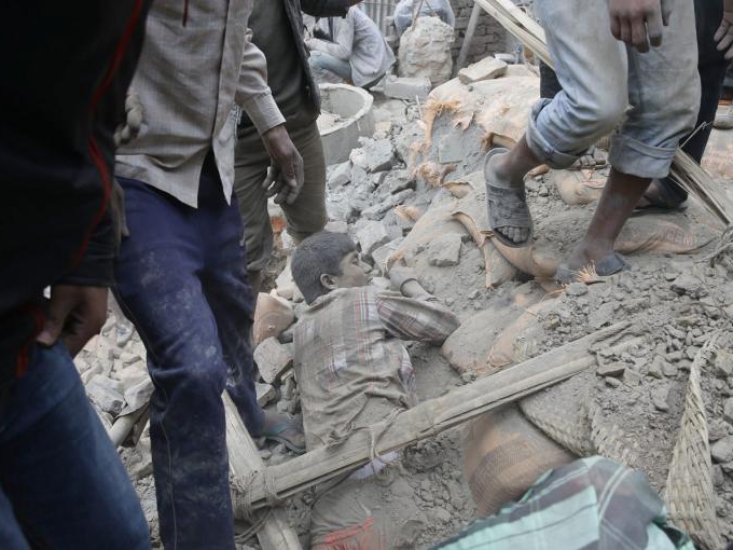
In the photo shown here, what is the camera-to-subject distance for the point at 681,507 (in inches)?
69.1

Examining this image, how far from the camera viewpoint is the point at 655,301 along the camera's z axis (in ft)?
7.80

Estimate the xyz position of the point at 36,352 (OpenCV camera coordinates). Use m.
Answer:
(-0.56, 0.13, 1.18)

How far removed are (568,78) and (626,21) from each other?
0.97ft

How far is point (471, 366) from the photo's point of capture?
2702 mm

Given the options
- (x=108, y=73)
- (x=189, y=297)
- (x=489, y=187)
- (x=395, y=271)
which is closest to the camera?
(x=108, y=73)

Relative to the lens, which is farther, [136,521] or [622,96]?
[622,96]

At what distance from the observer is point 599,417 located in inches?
79.2

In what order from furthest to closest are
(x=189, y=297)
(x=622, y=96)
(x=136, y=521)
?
(x=622, y=96) > (x=189, y=297) > (x=136, y=521)

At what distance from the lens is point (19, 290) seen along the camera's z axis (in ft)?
3.33

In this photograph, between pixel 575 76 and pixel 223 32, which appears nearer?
pixel 223 32

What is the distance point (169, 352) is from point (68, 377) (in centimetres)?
52

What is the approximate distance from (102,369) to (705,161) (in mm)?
3583

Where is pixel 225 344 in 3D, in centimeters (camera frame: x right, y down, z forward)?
(-47, 23, 234)

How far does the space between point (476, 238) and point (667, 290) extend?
1194 mm

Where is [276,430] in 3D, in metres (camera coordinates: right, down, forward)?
(-0.35, 0.61, 2.74)

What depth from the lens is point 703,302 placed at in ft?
7.37

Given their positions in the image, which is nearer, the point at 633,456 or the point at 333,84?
the point at 633,456

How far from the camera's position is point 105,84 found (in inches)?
40.2

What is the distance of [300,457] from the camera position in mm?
2307

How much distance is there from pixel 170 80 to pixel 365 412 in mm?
1290

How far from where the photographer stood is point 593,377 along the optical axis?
2.17 m

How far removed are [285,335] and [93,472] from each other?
2.32 m
